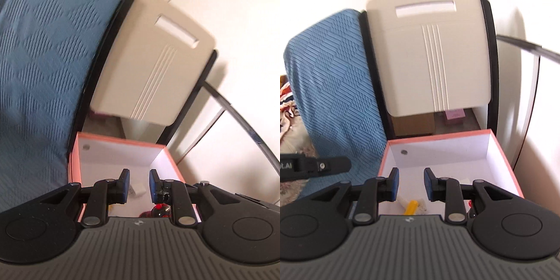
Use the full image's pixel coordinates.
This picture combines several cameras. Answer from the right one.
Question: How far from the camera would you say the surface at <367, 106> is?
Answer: Seen from the camera, the surface at <367, 106> lies at a depth of 420mm.

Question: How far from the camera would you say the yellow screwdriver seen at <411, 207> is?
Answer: Seen from the camera, the yellow screwdriver seen at <411, 207> lies at a depth of 328mm.

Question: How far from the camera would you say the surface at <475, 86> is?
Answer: Seen from the camera, the surface at <475, 86> lies at a depth of 350mm.

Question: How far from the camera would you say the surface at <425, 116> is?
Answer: Seen from the camera, the surface at <425, 116> lies at a depth of 1106mm.

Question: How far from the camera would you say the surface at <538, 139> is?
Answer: Seen from the camera, the surface at <538, 139> lies at a depth of 357mm.

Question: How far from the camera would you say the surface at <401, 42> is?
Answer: Seen from the camera, the surface at <401, 42> lies at a depth of 298mm.

